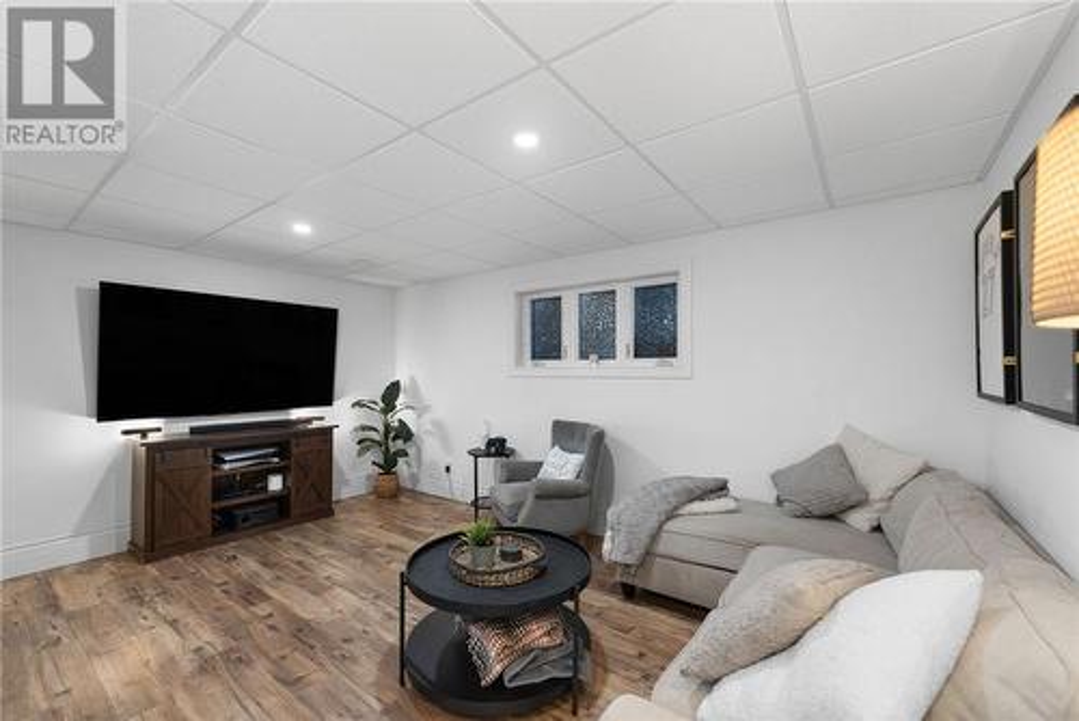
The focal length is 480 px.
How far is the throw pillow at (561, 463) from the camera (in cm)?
394.7
